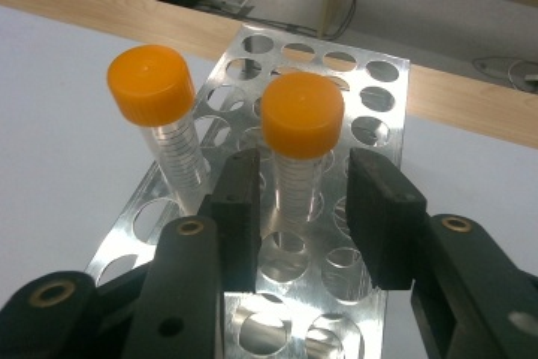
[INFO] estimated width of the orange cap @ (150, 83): 20 millimetres
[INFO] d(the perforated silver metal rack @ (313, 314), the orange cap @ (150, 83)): 83 millimetres
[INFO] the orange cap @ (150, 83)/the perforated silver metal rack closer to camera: The orange cap
